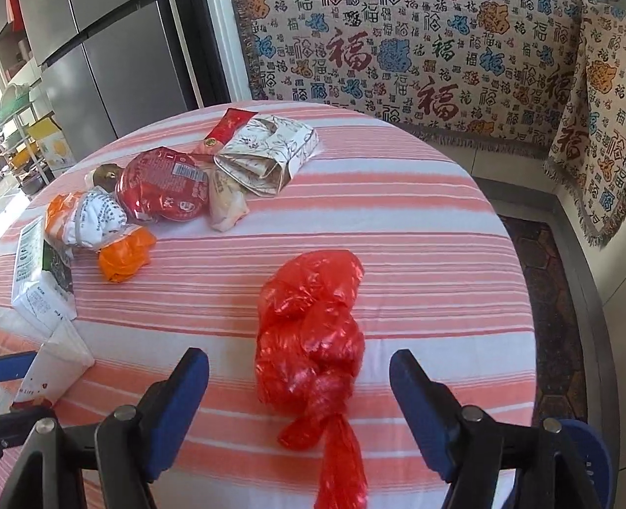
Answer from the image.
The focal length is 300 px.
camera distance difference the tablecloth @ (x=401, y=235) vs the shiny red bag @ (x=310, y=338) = 3.5 in
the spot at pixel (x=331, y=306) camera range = 5.3 in
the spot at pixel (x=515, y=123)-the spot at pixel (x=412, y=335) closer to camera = the spot at pixel (x=412, y=335)
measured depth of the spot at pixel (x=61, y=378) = 5.1 in
